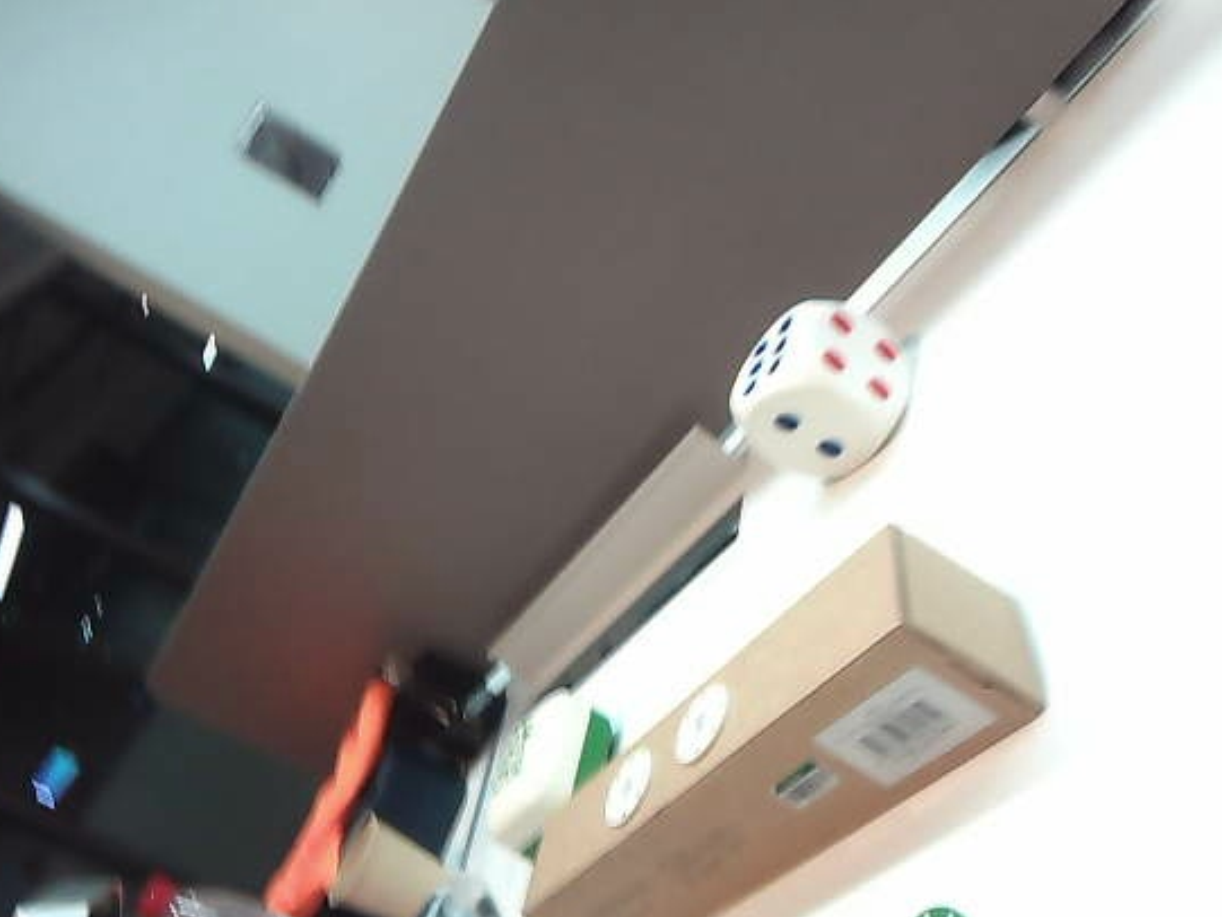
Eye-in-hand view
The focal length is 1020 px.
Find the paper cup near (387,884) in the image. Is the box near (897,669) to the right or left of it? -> Right
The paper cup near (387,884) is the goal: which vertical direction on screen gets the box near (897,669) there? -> Down
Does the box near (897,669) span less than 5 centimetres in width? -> No
